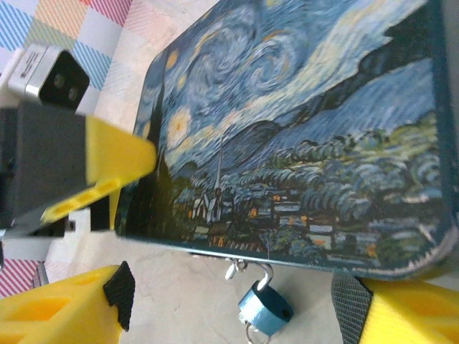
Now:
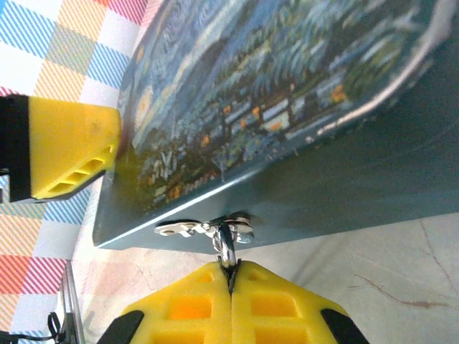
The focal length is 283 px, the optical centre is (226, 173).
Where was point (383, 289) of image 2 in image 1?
hidden
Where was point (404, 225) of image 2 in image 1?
hidden
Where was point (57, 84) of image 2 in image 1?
hidden
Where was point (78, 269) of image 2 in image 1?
[54, 272]
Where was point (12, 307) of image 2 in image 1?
out of view
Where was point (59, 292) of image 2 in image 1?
hidden
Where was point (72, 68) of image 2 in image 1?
hidden
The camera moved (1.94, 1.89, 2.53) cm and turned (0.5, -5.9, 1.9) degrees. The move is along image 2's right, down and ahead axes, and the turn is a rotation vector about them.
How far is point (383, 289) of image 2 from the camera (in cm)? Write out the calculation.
In image 1: hidden, so can't triangulate
Depth by eye ~ 9.8 cm
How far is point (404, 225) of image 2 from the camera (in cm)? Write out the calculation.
In image 1: hidden, so can't triangulate
Depth by eye ~ 9.8 cm
